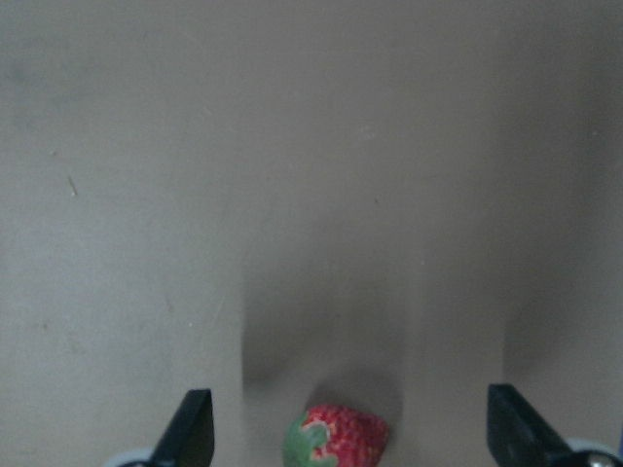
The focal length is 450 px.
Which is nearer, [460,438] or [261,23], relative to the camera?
[261,23]

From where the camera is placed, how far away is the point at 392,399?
0.16 metres

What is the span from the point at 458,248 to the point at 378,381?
2.15 inches

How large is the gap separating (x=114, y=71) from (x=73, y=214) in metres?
0.05

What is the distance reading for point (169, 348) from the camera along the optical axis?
0.16m

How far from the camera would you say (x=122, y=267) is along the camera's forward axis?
0.500 ft

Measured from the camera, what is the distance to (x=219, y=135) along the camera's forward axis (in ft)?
0.48

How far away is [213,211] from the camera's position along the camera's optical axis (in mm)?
151

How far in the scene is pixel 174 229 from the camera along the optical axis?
15.1 centimetres

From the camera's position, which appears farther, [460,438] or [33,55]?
[460,438]

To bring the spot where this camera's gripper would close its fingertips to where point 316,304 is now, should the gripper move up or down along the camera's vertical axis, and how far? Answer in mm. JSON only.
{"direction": "up", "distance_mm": 34}

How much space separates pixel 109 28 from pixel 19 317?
0.10 meters

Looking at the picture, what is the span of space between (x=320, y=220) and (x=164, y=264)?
0.179 feet

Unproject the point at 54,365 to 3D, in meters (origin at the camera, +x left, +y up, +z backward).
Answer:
(0.090, -0.045, -0.156)

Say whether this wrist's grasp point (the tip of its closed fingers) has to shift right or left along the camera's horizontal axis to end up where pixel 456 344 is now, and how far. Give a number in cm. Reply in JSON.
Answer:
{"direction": "right", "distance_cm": 3.8}

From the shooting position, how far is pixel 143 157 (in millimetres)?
148

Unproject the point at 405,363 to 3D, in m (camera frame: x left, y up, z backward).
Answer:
(-0.033, -0.045, -0.159)

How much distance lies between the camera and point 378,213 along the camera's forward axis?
0.15 m

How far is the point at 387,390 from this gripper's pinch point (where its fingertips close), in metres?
0.01

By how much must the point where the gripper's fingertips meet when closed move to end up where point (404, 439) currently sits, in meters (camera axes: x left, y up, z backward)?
(-0.021, -0.016, -0.003)

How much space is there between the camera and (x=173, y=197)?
0.491 ft

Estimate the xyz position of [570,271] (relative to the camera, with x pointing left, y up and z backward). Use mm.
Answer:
(-89, -13, -156)

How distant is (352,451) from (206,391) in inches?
1.95

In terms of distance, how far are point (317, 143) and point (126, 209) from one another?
0.07 meters
